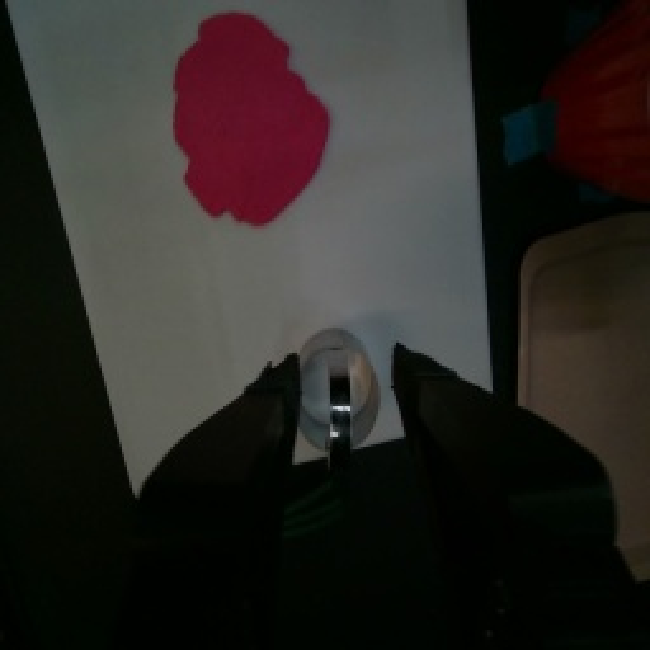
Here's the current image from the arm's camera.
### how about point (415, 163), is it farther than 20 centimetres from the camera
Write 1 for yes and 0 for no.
1

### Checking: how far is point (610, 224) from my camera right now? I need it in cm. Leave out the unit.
25.7

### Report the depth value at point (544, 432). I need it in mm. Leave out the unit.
83

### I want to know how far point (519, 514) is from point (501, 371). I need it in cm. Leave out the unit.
23.5

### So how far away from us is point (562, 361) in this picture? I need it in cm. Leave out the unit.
27.6

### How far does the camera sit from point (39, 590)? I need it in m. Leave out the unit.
0.299

